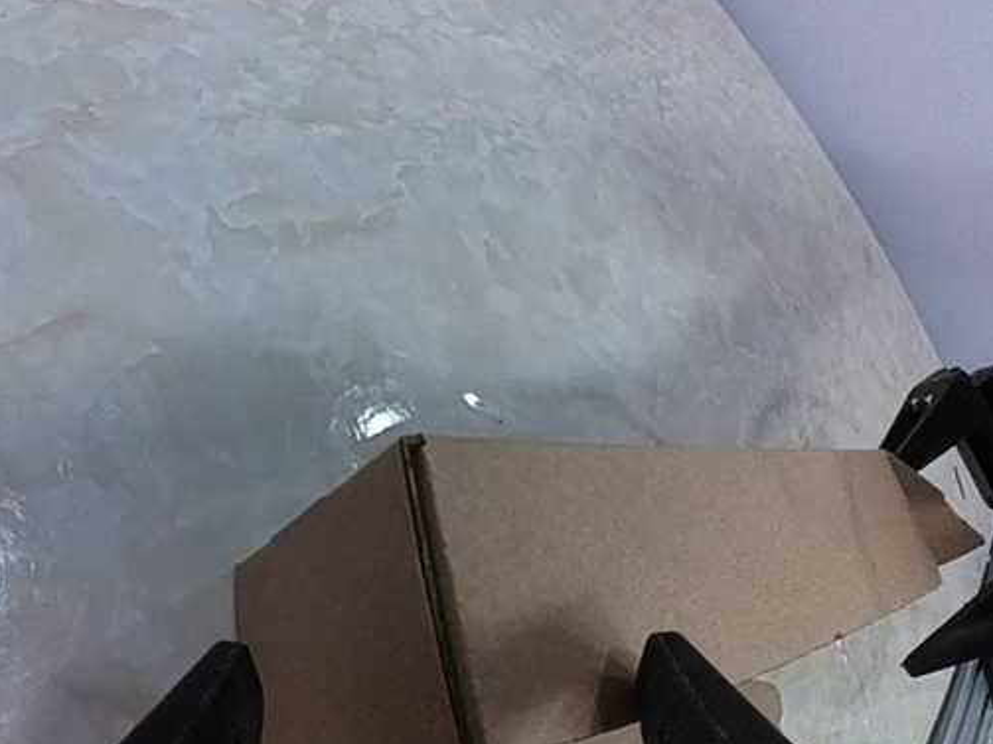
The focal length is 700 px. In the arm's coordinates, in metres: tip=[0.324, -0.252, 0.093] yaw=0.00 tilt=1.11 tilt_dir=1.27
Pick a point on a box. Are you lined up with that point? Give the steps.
Box: at (451, 616)
Going straight down, the gripper lands at: (447, 671)
Offset right in the picture ≈ -0.006 m
Offset up in the picture ≈ 0.007 m
Picture right, in the arm's axes = (cos(yaw), sin(yaw)) = (cos(0.00), sin(0.00)) = (1.000, 0.000)
Picture up, in the arm's axes = (-sin(yaw), cos(yaw)) = (0.000, 1.000)
Move = offset right × picture right + offset up × picture up = -0.006 × (1.000, 0.000) + 0.007 × (0.000, 1.000) = (-0.006, 0.007) m
New position = tip + move = (0.324, -0.252) + (-0.006, 0.007) = (0.318, -0.245) m
Distance to move = √((-0.006)² + 0.007²) = 0.009 m
Lined up (within 0.02 m)? 0.009 < 0.02, so yes
